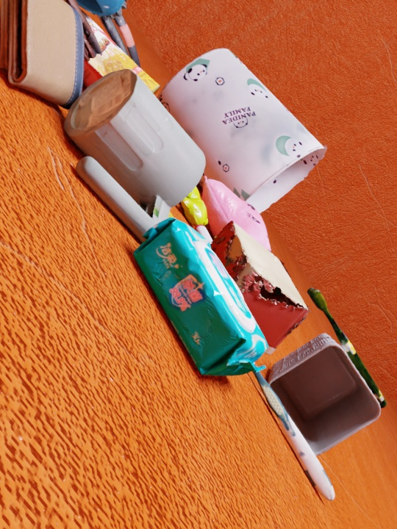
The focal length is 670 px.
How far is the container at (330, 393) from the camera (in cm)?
72.3
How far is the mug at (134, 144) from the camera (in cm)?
58.4
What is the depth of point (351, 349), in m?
0.736
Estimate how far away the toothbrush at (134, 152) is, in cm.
67.6
